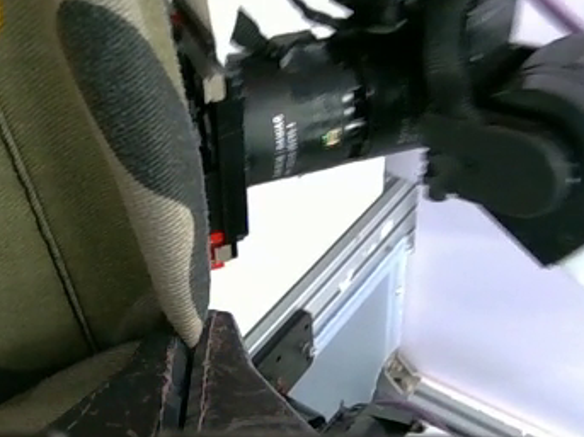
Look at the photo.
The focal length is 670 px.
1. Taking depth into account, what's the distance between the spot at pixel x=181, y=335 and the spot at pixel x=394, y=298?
65.6 cm
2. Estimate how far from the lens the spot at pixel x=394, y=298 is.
75.8 cm
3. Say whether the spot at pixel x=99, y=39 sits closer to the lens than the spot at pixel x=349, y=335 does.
Yes
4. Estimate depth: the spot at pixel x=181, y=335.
11.9 cm
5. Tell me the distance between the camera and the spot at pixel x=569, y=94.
23.4 cm
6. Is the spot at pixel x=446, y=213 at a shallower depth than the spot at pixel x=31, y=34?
No
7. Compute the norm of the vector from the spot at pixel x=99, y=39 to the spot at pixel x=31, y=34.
2.1 cm
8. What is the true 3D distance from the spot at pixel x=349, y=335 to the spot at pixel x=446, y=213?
15.6 cm
